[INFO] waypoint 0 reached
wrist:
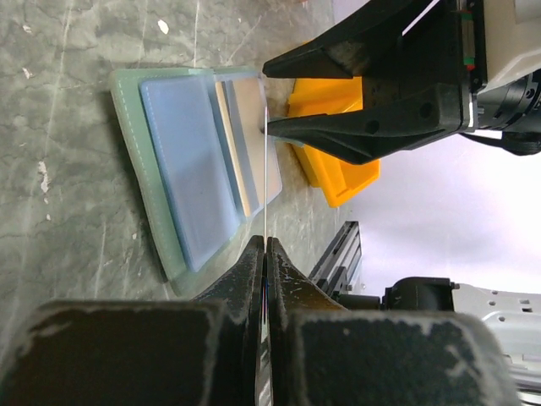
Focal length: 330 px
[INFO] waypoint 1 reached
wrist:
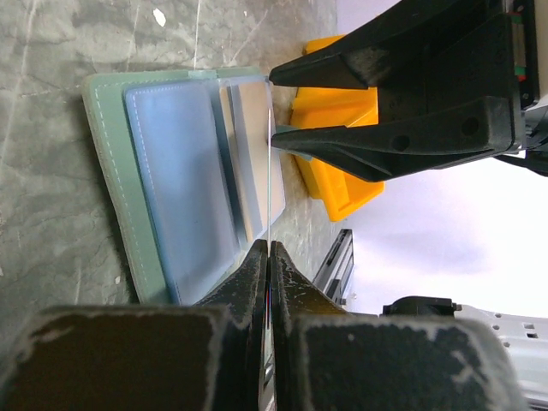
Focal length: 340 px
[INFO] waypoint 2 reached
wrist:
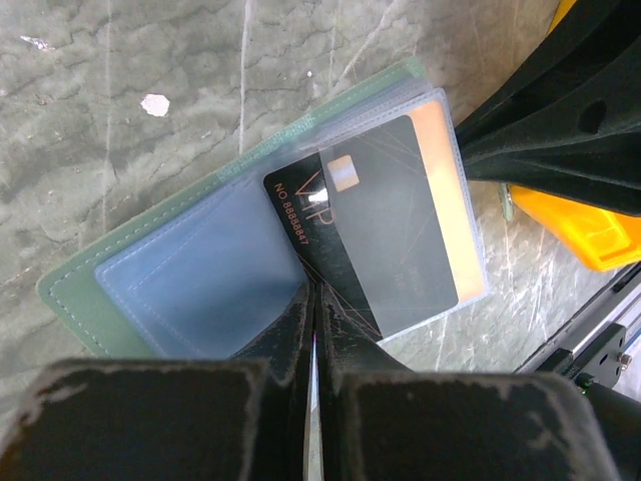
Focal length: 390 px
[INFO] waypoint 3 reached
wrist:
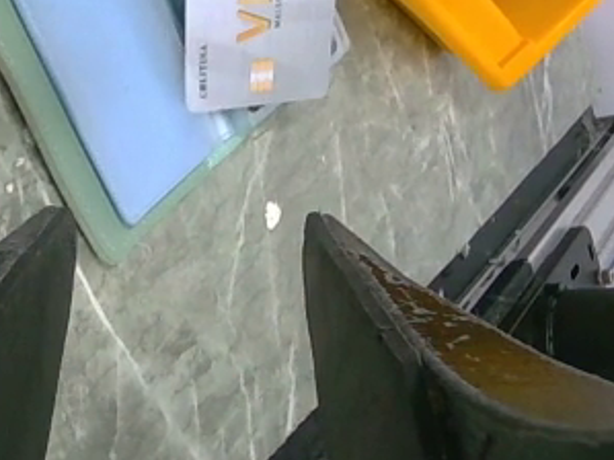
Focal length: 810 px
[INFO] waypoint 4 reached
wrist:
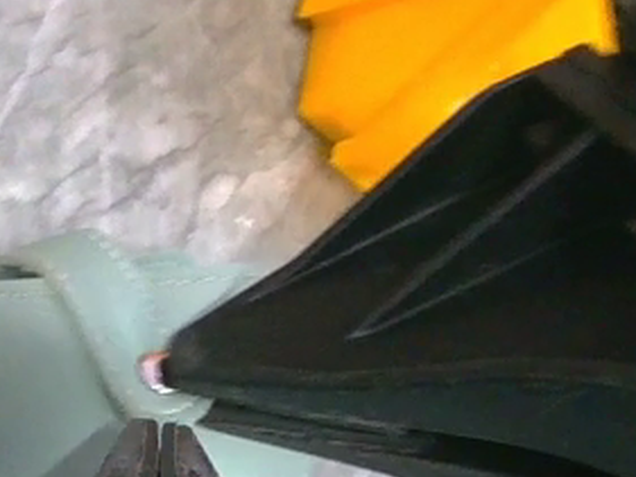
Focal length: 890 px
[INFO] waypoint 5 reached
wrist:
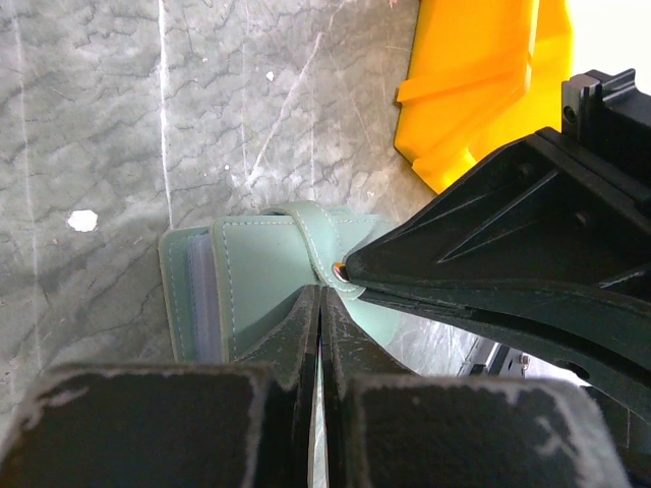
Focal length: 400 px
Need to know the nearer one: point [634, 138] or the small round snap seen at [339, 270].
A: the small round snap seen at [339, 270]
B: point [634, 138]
B: point [634, 138]

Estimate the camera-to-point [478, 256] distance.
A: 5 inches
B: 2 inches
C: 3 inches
A: 5 inches

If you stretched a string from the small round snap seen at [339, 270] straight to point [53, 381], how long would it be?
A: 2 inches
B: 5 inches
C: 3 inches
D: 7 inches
B: 5 inches

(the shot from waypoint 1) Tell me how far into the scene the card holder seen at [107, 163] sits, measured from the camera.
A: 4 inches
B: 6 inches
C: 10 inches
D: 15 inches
A: 4 inches

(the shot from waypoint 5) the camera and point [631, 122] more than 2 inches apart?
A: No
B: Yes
B: Yes

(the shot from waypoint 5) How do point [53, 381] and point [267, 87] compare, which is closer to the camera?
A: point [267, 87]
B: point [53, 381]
B: point [53, 381]

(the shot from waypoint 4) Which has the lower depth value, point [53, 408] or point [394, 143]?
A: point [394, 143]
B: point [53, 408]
B: point [53, 408]

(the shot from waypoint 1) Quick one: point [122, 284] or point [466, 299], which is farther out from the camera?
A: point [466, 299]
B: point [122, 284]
A: point [466, 299]

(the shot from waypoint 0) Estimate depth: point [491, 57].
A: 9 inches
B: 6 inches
B: 6 inches

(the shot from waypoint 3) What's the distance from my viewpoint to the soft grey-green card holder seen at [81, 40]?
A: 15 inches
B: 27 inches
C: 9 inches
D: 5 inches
C: 9 inches

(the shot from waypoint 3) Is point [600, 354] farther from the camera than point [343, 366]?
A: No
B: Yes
B: Yes

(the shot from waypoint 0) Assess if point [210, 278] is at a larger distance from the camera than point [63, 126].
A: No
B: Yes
B: Yes

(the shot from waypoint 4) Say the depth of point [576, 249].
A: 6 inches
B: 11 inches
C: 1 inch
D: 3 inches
A: 6 inches

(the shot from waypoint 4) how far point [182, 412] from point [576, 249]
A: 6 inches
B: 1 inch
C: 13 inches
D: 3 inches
D: 3 inches

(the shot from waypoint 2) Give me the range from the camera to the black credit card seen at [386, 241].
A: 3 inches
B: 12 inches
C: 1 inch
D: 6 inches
D: 6 inches

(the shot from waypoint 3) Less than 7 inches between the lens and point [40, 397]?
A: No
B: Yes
B: Yes

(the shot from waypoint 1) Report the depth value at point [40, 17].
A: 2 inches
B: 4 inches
B: 4 inches

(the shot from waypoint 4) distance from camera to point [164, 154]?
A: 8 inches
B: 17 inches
A: 8 inches

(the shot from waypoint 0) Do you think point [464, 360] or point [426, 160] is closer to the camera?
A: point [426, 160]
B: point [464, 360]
B: point [464, 360]

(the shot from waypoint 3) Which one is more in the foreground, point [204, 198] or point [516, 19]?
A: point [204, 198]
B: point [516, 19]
A: point [204, 198]

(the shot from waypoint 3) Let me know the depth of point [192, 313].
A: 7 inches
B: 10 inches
B: 10 inches

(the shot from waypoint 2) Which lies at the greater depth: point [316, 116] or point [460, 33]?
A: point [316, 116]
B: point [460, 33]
B: point [460, 33]

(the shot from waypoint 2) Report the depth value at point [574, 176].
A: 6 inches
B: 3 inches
A: 6 inches

